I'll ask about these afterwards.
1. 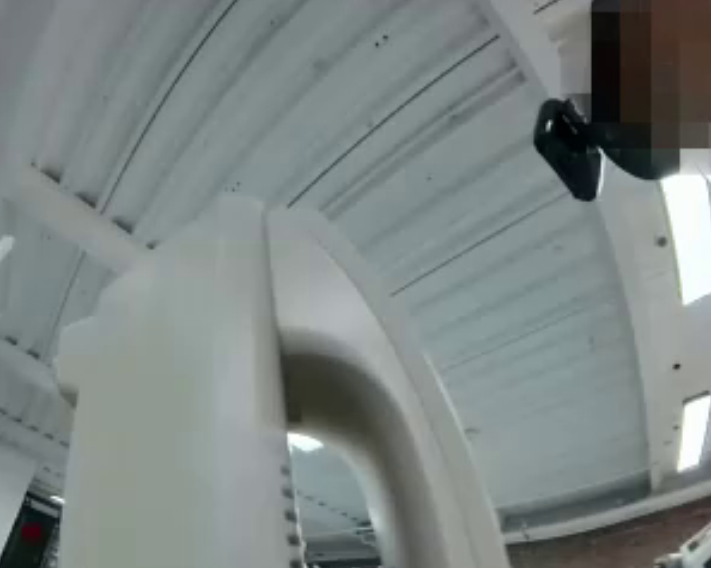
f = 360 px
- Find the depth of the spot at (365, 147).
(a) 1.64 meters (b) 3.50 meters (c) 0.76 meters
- a
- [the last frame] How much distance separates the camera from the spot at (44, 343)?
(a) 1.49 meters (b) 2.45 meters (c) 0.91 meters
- b
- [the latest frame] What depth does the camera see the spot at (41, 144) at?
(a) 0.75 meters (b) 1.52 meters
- b
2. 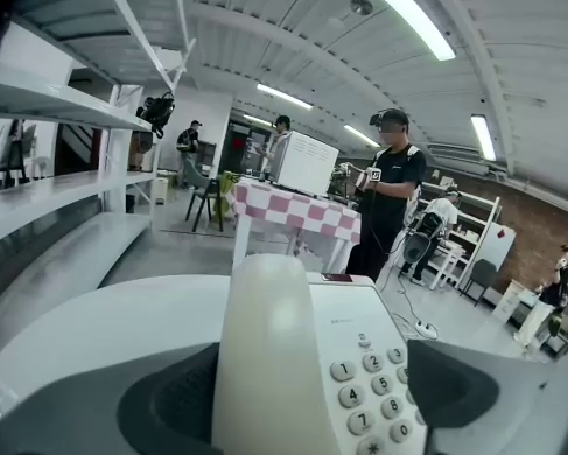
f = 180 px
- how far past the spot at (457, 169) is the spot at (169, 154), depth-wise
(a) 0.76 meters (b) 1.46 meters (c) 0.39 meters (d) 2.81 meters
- b
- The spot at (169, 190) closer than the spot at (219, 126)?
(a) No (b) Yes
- b
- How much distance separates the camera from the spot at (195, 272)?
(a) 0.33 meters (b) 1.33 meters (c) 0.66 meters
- b
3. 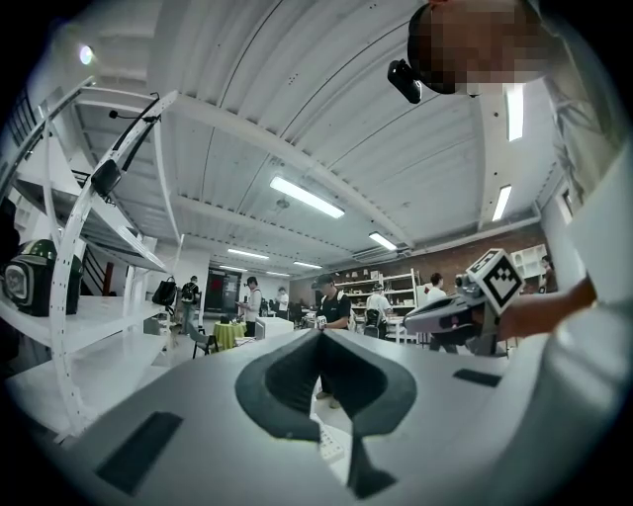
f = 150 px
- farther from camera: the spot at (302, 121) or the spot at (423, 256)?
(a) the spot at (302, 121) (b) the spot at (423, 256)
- b
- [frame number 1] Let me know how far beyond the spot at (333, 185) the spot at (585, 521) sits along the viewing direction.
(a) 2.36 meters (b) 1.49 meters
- b
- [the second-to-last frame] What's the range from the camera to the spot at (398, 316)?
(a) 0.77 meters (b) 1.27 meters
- b
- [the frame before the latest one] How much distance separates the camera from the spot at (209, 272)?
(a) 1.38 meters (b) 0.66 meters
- a
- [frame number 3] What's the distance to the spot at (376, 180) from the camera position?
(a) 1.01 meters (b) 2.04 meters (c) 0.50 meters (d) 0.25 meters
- b
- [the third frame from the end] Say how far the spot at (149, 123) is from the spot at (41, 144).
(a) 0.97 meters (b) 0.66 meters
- b
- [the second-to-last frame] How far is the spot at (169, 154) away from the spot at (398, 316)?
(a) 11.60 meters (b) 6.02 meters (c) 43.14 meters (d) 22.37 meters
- b
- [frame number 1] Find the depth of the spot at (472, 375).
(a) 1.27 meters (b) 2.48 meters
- b
